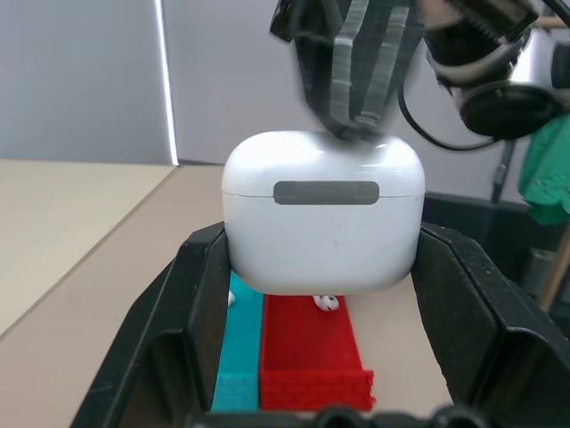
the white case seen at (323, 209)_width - 5 cm
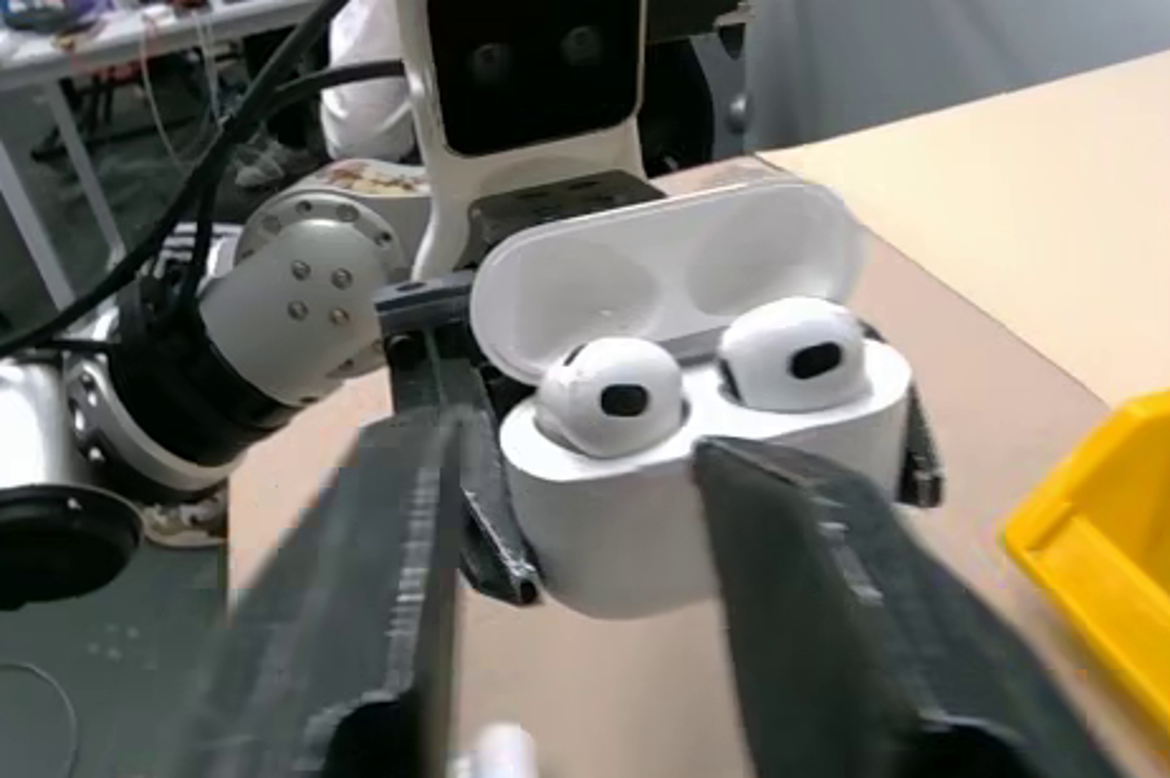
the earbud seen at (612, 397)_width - 2 cm
